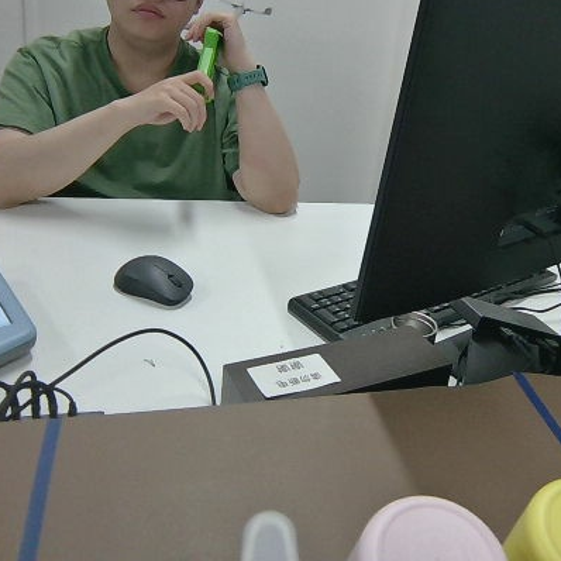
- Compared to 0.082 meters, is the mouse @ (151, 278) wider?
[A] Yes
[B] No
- [B]
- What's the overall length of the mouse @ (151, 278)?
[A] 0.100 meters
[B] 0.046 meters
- [A]
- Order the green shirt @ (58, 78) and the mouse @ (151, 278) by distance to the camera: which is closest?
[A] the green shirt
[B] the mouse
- [B]
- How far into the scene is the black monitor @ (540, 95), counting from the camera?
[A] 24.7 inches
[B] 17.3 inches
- [A]
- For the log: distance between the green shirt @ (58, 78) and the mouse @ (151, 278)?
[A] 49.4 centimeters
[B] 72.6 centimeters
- [A]
